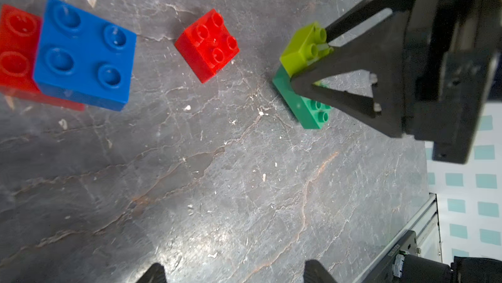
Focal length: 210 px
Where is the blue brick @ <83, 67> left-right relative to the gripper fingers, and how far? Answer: For the blue brick @ <83, 67>: 60 millimetres left.
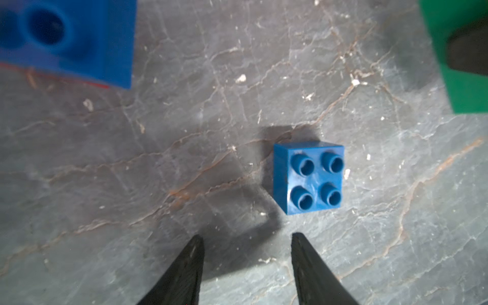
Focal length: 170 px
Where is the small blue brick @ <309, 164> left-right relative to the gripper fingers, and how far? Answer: For the small blue brick @ <309, 164>: 32 millimetres right.
